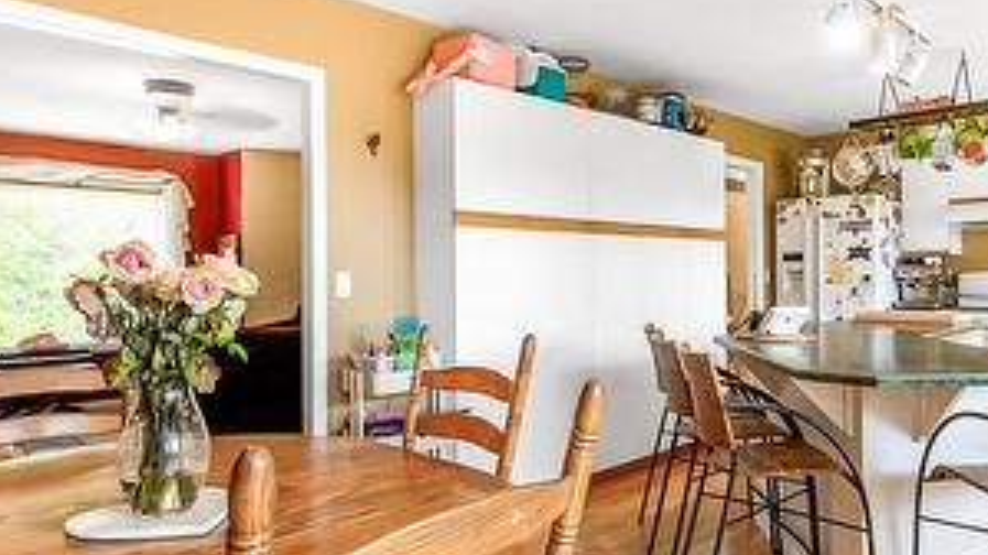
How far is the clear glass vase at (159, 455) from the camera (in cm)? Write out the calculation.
Edge pixels: (165, 377), (164, 516)
True size ≈ 24.4 cm
Size in pixels = sqrt((165 - 164)^2 + (516 - 377)^2) = 139 px
Focal length ≈ 720 px
Distance from the camera = focal length * true size / size in pixels = 720 * 24.4 / 139 = 126.4 cm
